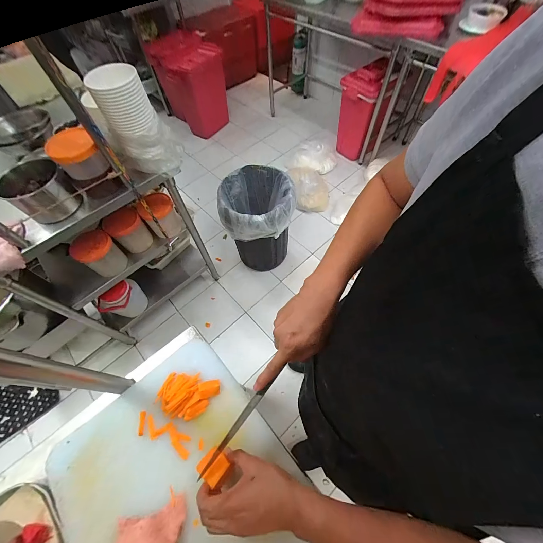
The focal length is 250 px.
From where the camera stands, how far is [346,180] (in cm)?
212.7

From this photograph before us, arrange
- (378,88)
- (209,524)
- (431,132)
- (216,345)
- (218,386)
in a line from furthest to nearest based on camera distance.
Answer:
(378,88) → (216,345) → (218,386) → (209,524) → (431,132)

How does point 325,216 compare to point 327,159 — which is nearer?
point 325,216

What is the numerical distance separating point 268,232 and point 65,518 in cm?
109.8

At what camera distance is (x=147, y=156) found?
81.6cm

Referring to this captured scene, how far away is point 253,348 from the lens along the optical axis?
58.45 inches

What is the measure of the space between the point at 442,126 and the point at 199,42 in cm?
236.4

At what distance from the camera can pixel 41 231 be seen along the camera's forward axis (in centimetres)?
76.8

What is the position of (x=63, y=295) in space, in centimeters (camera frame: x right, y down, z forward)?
(-94.7, 11.0, 113.3)

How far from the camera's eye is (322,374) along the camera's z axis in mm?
362

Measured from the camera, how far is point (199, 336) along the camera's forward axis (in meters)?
0.59

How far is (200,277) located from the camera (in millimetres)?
1596

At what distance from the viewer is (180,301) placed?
1557mm

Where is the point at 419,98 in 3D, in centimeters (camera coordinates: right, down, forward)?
(119.3, -139.3, 200.7)

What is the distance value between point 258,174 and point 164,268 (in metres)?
0.76

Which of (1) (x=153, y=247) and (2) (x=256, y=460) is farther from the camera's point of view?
(1) (x=153, y=247)

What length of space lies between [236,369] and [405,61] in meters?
2.08

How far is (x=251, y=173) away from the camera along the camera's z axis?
53.20 inches

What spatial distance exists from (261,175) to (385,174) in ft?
3.46

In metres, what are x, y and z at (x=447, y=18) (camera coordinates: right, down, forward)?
(0.966, -1.390, 1.371)

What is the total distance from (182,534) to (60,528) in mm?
217

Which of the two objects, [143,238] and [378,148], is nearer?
[143,238]

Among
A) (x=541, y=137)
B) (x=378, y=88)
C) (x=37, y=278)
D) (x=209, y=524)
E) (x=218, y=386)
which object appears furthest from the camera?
(x=378, y=88)
